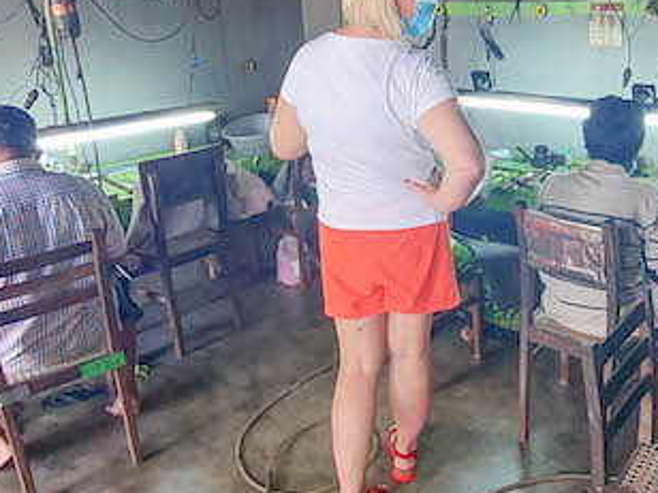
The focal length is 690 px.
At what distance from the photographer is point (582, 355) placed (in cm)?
253

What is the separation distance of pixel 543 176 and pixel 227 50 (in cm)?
260

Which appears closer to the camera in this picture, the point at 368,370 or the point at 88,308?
the point at 368,370

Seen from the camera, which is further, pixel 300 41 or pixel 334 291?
pixel 300 41

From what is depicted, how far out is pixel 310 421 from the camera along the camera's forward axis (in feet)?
10.9

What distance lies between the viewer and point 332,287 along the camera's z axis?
2.26 metres

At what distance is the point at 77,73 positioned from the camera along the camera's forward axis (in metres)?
4.57

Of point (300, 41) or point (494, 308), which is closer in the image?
point (494, 308)

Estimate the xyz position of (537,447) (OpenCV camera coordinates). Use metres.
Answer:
(0.90, 0.86, 2.91)

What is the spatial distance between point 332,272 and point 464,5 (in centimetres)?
311

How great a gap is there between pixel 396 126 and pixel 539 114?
282 cm

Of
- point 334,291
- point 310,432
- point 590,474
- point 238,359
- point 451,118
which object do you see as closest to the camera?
point 451,118

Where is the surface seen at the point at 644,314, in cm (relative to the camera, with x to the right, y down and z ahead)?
(127, 28, 261)

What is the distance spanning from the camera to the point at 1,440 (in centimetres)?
333

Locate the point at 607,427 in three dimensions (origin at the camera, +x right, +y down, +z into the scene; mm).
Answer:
(1057, 684, 2509)

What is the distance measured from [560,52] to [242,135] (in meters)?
2.31

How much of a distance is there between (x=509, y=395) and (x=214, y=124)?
3032 mm

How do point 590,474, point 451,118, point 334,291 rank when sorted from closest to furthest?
1. point 451,118
2. point 334,291
3. point 590,474

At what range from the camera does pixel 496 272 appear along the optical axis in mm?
4085

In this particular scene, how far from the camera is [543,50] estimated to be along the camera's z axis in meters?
4.32

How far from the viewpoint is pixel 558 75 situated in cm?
429

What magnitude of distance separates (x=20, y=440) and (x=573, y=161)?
3.15m

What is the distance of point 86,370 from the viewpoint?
2978 millimetres
